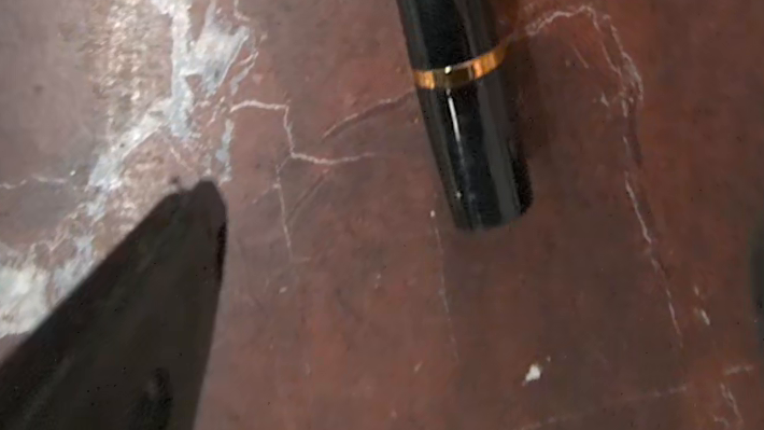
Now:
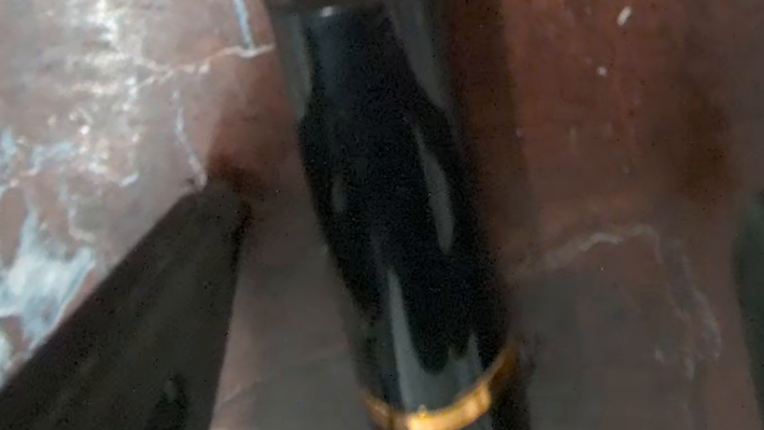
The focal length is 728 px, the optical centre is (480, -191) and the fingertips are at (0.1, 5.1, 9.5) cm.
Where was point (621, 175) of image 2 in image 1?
out of view
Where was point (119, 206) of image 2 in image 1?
out of view
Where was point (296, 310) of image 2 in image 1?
[374, 66]
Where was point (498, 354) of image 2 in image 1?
[495, 43]
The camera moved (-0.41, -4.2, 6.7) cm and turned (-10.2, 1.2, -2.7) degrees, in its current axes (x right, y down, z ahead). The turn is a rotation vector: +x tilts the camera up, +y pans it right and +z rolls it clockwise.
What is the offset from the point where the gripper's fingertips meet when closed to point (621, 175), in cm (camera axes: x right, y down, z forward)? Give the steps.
Same point in image 1: out of view, so can't triangulate
Estimated depth ≈ 10.0 cm
Right of the camera ≈ 1.9 cm
Down from the camera ≈ 4.7 cm
Offset = (right, down, depth) - fingertips = (1.9, 4.7, 10.0) - (0.1, 5.1, 9.5) = (1.8, -0.4, 0.5) cm
Between the fingers? maybe
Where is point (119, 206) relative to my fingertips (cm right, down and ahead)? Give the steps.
Same point in image 1: out of view, so can't triangulate
Estimated depth ≈ 9.7 cm
Right of the camera ≈ -4.8 cm
Down from the camera ≈ 4.9 cm
Offset = (right, down, depth) - fingertips = (-4.8, 4.9, 9.7) - (0.1, 5.1, 9.5) = (-4.9, -0.2, 0.2) cm
Between the fingers? maybe
